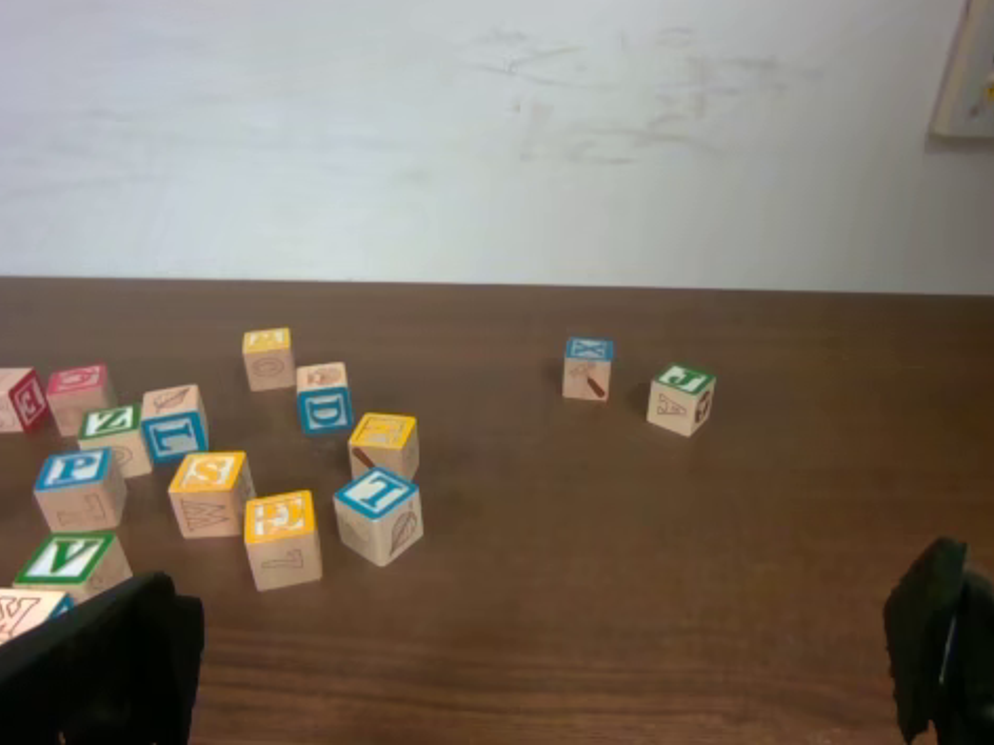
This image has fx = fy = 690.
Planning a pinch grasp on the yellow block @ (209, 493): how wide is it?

4.0 centimeters.

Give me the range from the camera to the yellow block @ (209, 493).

33.4 centimeters.

